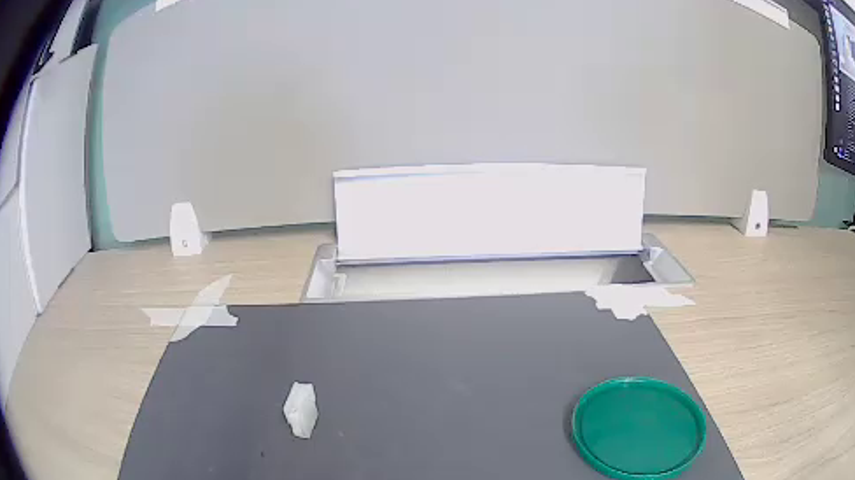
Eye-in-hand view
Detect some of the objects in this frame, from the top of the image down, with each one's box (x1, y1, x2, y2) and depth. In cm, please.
small white object: [732, 189, 769, 236], 51.5 cm
small white object: [170, 201, 210, 258], 45.8 cm
small white object: [585, 284, 696, 321], 39.2 cm
small white object: [282, 382, 319, 440], 25.1 cm

